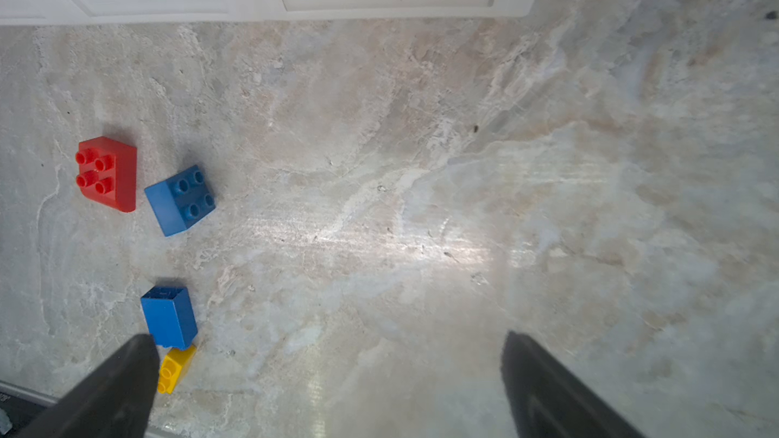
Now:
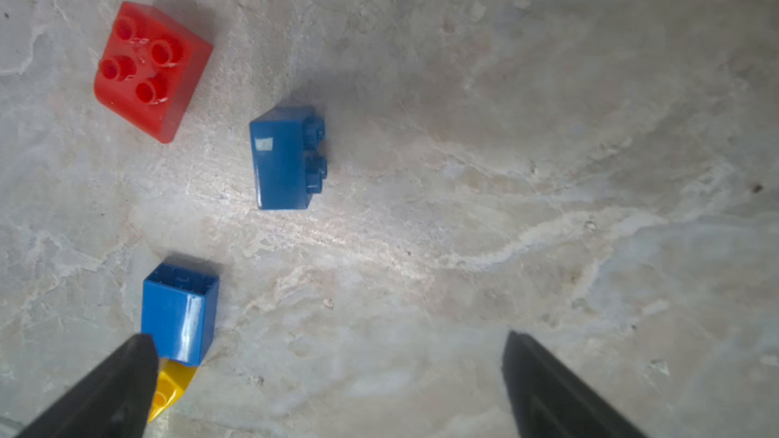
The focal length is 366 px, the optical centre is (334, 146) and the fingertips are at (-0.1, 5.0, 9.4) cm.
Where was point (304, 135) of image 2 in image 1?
[170, 188]
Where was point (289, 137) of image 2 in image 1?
[162, 192]
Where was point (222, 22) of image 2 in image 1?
[136, 132]
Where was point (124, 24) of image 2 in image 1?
[80, 155]
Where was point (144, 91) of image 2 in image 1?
[100, 188]
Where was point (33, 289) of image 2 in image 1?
[98, 322]
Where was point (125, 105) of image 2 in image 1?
[99, 198]
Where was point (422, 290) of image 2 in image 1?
[300, 263]
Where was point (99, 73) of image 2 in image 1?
[78, 184]
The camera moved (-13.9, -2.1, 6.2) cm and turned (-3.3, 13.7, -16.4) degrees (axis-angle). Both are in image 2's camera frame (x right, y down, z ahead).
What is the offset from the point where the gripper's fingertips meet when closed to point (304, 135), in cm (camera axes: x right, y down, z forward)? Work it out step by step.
Match in image 1: (170, 188)
Lens distortion: small
With the camera's turn undone = (170, 188) rotated by (3.3, -13.7, 16.4) degrees = (48, 103)
Disparity in x = 48 - 304 = -256 px
Pixels from centre = 48 - 334 = -286 px
Depth = (focal length * move right - pixels from centre * move ahead) / disparity = (366 * (-13.9) - (-286) * 6.2) / (-256) = (-5087.4 - (-1773.2)) / (-256) = -3314.2 / (-256) = 12.9 cm
Right of the camera = (x - centre x) * depth / focal length = (304 - 334) * 12.9 / 366 = -1.1 cm
Down from the camera = (y - centre y) * depth / focal length = (135 - 146) * 12.9 / 366 = -0.4 cm
From the fingertips = (right, down, depth) - fingertips = (-1.1, -0.4, 12.9) - (-0.1, 5.0, 9.4) = (-1.0, -5.4, 3.5) cm
Between the fingers? no
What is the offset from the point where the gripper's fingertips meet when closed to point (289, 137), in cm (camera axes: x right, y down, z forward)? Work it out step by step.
Match in image 1: (162, 192)
Lens distortion: small
With the camera's turn undone = (162, 192) rotated by (3.3, -13.7, 16.4) degrees = (36, 104)
Disparity in x = 36 - 289 = -253 px
Pixels from centre = 36 - 334 = -298 px
Depth = (focal length * move right - pixels from centre * move ahead) / disparity = (366 * (-13.9) - (-298) * 6.2) / (-253) = (-5087.4 - (-1847.6)) / (-253) = -3239.8 / (-253) = 12.8 cm
Right of the camera = (x - centre x) * depth / focal length = (289 - 334) * 12.8 / 366 = -1.6 cm
Down from the camera = (y - centre y) * depth / focal length = (137 - 146) * 12.8 / 366 = -0.3 cm
From the fingertips = (right, down, depth) - fingertips = (-1.6, -0.3, 12.8) - (-0.1, 5.0, 9.4) = (-1.5, -5.3, 3.4) cm
Between the fingers? no
